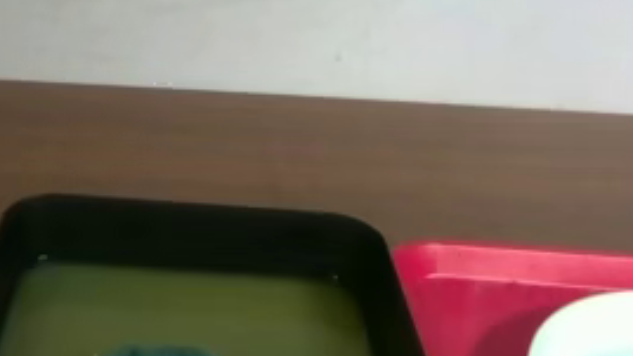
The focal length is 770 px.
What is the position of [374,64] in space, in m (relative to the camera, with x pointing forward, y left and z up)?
(0.636, -0.043, 0.091)

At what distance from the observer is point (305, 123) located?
1.942 feet

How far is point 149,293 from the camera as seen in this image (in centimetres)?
37.8

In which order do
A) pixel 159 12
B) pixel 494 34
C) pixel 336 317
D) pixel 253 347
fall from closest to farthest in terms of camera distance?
pixel 253 347
pixel 336 317
pixel 159 12
pixel 494 34

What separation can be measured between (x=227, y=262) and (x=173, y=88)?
25.5cm

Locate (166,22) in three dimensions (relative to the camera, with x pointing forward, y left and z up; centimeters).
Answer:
(58.8, 11.7, 12.1)

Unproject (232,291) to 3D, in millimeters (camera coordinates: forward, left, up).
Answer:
(391, 44, -58)

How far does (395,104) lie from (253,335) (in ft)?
1.070

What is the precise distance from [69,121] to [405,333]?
12.30 inches

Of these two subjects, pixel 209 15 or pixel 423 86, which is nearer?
pixel 209 15

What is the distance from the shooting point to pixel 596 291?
448 millimetres

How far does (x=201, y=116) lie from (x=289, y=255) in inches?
8.21

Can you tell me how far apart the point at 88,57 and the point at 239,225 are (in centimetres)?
27.0

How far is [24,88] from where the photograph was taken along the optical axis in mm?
577

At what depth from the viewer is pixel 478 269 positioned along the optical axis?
439mm

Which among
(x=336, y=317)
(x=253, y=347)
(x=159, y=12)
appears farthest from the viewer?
(x=159, y=12)

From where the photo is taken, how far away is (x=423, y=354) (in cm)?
32.1

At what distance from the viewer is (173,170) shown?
49.9 cm

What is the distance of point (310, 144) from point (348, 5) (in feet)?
0.401

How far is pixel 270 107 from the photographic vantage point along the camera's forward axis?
609mm

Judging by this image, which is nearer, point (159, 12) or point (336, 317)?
point (336, 317)

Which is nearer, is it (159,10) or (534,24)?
(159,10)

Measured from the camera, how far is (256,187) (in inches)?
19.58
